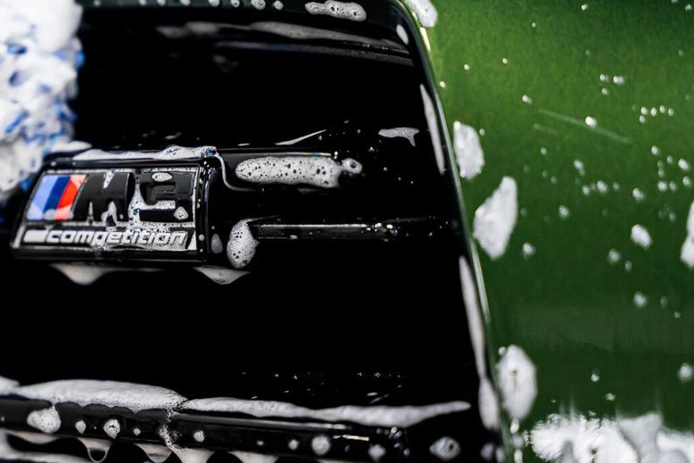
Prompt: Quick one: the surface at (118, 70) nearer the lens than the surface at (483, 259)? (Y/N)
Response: N.

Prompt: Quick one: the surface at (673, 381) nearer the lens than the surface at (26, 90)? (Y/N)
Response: Y.

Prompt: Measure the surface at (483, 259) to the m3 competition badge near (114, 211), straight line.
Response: It's about 5.7 in.

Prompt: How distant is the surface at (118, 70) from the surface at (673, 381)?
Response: Roughly 10.3 in in a straight line.

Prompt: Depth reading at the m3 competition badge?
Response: The m3 competition badge sits about 29.4 in away.

